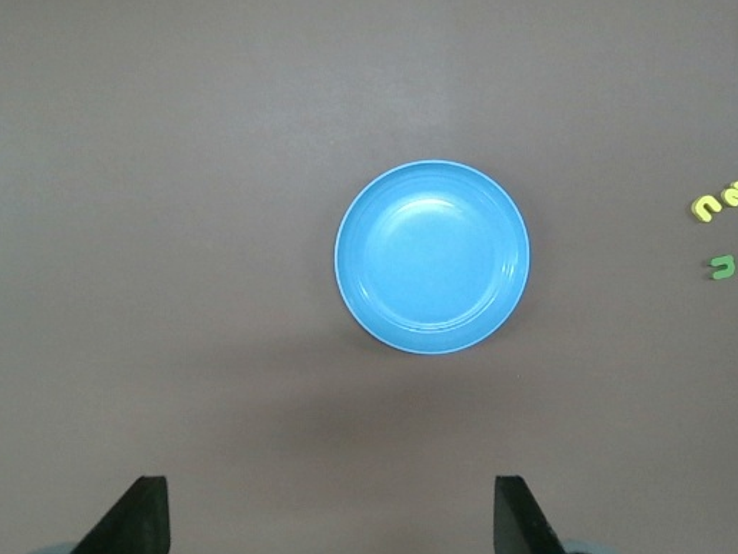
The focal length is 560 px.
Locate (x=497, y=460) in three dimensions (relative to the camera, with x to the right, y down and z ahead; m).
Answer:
(0.142, 0.204, 0.615)

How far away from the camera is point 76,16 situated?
21.76 inches

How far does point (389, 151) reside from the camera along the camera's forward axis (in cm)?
57.2

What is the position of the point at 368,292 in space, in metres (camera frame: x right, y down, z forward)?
(-0.001, 0.016, 0.578)

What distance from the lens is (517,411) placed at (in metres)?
0.608

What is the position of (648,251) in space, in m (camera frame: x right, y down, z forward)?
(0.297, -0.027, 0.587)

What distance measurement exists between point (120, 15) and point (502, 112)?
0.398 metres

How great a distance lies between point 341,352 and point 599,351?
281 millimetres

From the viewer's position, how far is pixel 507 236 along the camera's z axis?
56.8 cm

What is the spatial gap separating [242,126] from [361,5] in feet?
0.560

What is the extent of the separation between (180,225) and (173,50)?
17.6cm

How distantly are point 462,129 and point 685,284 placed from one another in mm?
292

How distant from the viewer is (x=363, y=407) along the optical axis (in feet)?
1.988

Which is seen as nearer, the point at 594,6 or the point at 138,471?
the point at 594,6

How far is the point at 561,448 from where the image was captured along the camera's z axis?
0.614 metres

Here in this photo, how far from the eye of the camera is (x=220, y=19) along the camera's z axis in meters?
0.555

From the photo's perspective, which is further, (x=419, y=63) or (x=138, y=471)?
(x=138, y=471)

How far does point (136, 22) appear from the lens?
55.4cm

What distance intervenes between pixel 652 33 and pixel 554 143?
5.78 inches

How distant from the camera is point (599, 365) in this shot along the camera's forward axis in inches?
23.72
